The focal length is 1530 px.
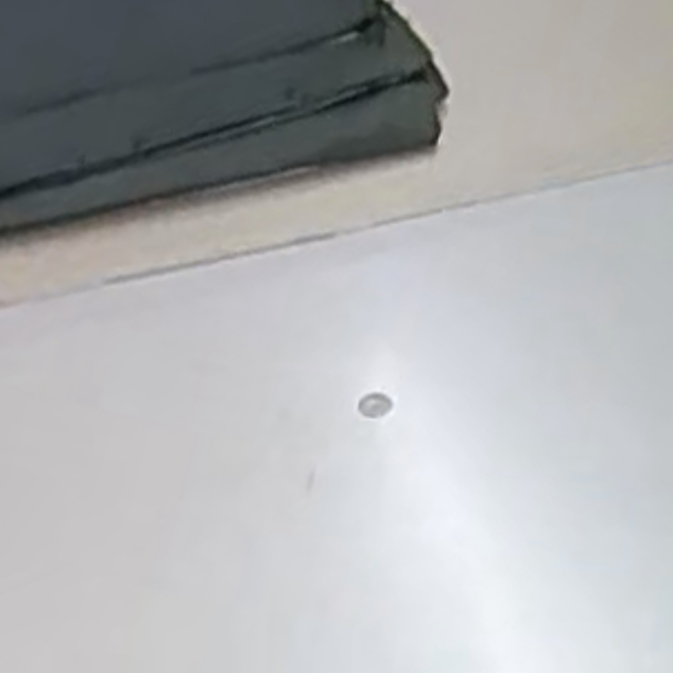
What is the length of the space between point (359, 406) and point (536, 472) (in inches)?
3.30

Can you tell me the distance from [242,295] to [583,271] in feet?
0.536

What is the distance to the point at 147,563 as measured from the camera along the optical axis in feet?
1.989

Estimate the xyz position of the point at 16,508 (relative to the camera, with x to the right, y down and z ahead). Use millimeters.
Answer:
(-129, 69, 635)

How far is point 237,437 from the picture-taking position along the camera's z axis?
0.651m

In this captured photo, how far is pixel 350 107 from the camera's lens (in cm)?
80.0

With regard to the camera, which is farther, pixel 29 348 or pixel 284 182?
pixel 284 182

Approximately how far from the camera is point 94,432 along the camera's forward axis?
2.164 ft

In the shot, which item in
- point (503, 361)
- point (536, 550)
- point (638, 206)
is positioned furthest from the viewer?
point (638, 206)

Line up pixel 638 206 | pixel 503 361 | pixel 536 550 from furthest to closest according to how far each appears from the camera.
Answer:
pixel 638 206
pixel 503 361
pixel 536 550

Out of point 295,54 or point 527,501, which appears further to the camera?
point 295,54

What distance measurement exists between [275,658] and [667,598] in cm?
15.1

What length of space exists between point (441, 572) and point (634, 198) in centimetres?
26.3

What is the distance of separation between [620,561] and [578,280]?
0.172 m

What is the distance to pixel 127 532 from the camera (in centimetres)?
61.7

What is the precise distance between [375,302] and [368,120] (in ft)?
0.404

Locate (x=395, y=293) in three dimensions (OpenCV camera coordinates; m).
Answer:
(0.028, -0.021, 0.728)

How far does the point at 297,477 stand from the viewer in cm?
63.4

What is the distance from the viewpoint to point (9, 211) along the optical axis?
0.756m

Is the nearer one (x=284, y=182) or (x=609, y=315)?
(x=609, y=315)

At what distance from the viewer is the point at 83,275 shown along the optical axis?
730 mm

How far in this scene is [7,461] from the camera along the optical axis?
0.652 m

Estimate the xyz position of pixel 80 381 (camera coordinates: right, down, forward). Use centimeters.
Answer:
(-11.1, 2.0, 68.1)
